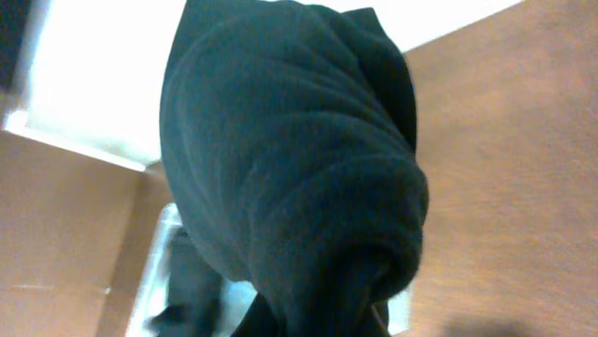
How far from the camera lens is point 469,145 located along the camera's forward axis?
1.105 feet

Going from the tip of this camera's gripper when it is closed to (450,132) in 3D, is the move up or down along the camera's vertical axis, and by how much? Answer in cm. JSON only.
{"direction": "up", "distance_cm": 7.6}

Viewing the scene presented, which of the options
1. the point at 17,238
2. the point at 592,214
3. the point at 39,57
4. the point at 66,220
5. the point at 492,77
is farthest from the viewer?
the point at 66,220

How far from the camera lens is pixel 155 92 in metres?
0.673

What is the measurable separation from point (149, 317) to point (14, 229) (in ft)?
2.217

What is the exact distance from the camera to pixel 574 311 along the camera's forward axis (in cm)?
24.2

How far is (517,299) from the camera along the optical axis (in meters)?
0.267

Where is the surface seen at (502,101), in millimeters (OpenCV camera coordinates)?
(224, -72, 327)

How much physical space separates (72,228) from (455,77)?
110.3cm

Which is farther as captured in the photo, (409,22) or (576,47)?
(409,22)

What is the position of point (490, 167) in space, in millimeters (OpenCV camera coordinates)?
(203, 0, 315)

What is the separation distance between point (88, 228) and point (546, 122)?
1.164m

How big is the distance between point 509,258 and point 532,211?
0.049 meters

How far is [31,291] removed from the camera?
33.21 inches

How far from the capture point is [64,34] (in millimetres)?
542

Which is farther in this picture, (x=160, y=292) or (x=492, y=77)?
(x=160, y=292)

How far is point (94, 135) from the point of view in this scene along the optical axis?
930mm

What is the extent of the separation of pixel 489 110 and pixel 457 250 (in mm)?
157

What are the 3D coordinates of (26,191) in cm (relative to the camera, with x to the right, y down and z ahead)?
(-78.4, 7.0, 87.3)

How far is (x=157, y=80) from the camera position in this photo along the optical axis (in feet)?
2.082

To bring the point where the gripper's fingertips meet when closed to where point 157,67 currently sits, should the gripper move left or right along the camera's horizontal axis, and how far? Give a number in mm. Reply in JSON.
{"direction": "left", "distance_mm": 272}

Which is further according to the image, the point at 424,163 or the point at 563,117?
the point at 424,163

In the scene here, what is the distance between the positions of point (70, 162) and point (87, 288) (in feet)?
1.323

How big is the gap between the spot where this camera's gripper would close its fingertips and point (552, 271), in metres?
0.279

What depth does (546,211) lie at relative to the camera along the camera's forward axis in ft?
0.895

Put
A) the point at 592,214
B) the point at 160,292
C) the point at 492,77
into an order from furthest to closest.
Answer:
1. the point at 160,292
2. the point at 492,77
3. the point at 592,214

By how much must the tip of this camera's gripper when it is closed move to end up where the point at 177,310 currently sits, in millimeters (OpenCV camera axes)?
(-151, 147, 288)
